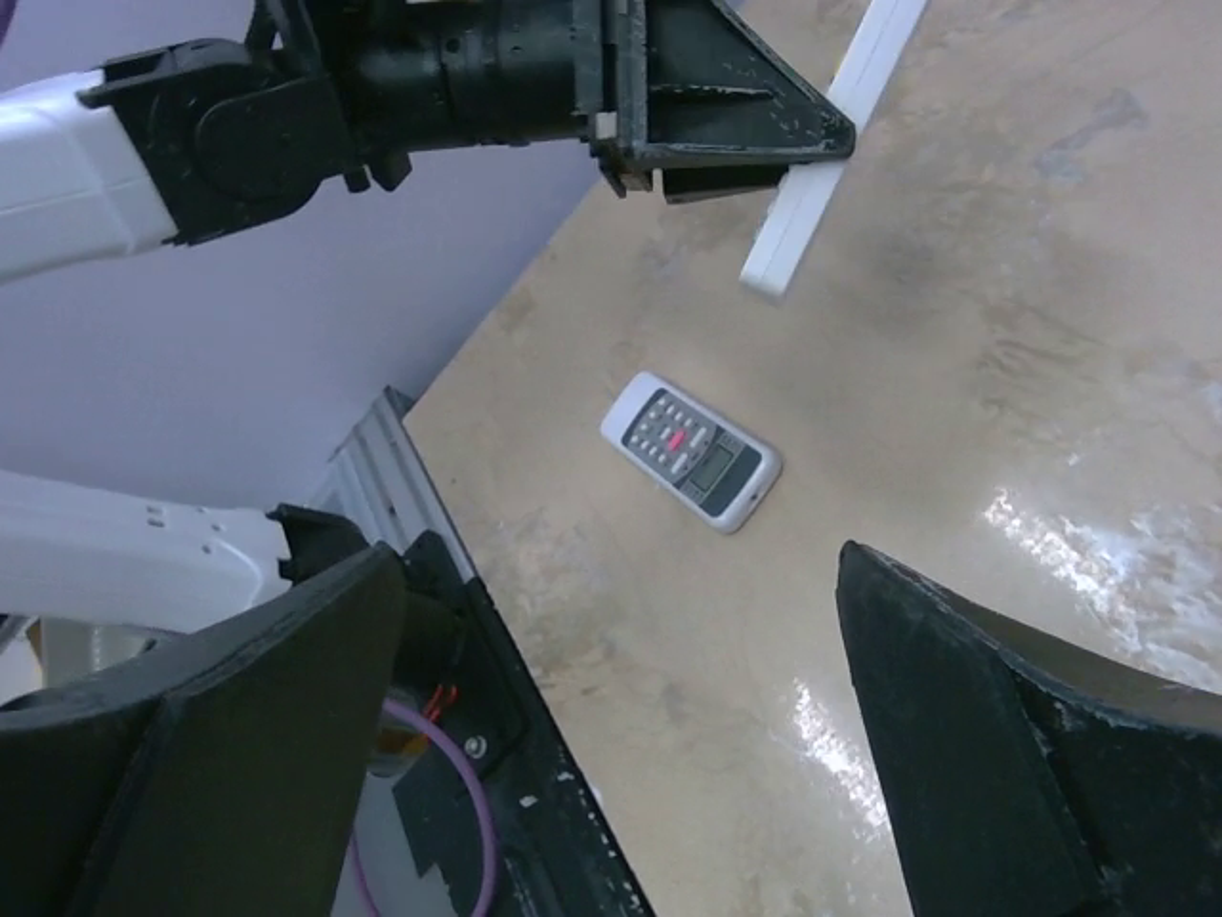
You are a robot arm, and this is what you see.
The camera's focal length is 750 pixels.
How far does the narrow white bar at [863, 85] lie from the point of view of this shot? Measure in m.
I'd estimate 0.275 metres.
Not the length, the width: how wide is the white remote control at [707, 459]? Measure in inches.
roughly 2.0 inches
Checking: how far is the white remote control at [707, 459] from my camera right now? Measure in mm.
437 millimetres or so.
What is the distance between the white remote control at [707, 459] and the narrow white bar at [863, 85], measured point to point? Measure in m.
They're about 0.215 metres apart.
